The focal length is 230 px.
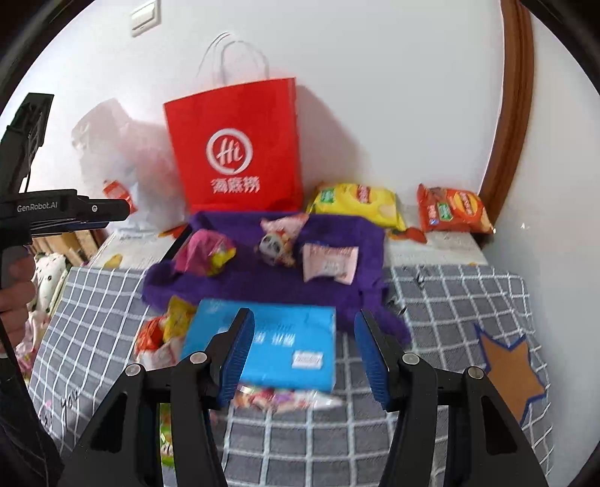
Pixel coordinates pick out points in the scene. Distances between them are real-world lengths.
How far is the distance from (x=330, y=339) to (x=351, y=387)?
0.234ft

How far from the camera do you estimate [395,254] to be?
0.38 meters

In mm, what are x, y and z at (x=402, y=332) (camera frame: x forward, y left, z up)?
(252, -119, -94)

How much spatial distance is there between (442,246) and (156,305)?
1.651ft

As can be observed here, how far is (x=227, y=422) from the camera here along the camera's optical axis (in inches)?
7.53

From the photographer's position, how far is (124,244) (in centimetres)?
43.0

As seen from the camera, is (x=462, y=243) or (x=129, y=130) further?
(x=462, y=243)

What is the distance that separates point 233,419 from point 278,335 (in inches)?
4.50

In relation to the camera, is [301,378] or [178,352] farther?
[178,352]

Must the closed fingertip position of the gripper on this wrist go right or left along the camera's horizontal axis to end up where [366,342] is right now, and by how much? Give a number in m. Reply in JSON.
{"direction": "right", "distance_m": 0.027}

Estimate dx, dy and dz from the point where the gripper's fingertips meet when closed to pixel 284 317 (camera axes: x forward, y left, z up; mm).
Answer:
(98, 22, -26)

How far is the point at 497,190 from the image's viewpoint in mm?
402

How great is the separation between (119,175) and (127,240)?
0.18 metres

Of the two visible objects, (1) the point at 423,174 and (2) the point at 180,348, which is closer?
(2) the point at 180,348

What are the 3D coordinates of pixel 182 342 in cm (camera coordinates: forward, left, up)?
(23.0, 14.3, -10.2)

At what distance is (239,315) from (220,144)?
341 mm

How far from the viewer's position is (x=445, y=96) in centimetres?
32.1

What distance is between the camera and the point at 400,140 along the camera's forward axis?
16.24 inches

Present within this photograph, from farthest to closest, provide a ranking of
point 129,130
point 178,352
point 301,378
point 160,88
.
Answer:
point 160,88 > point 129,130 > point 178,352 > point 301,378

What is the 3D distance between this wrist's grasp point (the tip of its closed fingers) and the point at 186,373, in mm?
77

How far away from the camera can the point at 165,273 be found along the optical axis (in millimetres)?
325

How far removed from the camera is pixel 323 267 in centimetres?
32.7

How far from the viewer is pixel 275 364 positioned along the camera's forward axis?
19.2cm

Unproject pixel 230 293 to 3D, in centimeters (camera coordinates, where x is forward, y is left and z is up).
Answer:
(32.0, 10.7, -5.5)

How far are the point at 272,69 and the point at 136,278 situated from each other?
460 mm

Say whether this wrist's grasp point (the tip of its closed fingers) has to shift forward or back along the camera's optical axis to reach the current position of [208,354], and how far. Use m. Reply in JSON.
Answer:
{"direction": "back", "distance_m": 0.051}

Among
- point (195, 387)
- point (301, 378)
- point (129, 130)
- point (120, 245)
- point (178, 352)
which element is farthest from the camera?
point (120, 245)
